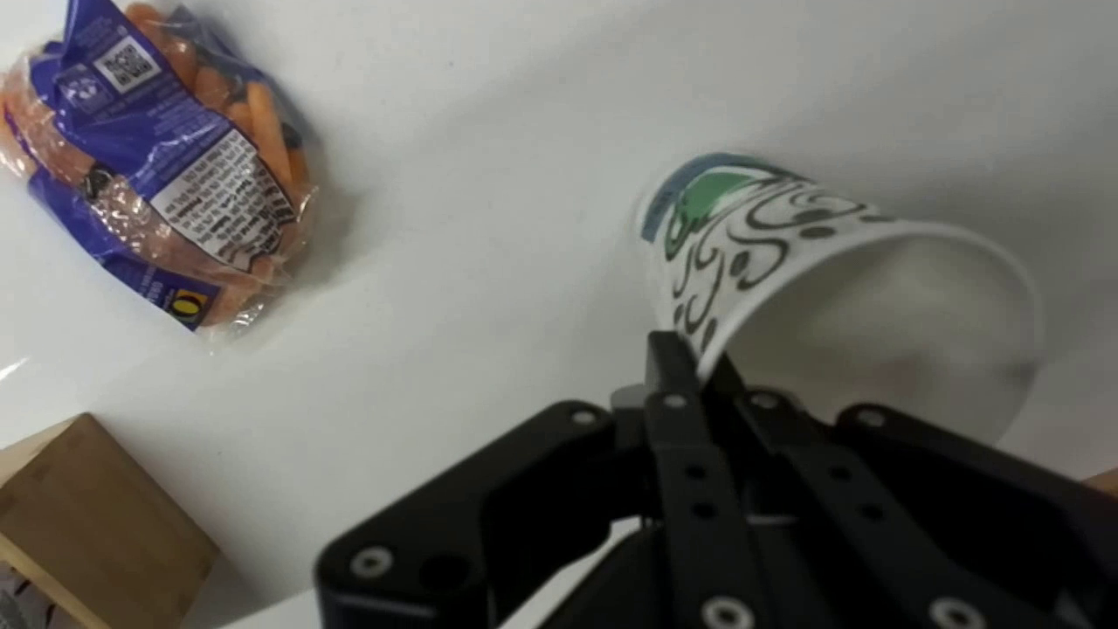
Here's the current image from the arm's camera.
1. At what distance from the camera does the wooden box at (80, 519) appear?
about 25.3 cm
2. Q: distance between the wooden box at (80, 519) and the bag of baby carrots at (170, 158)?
about 15.7 cm
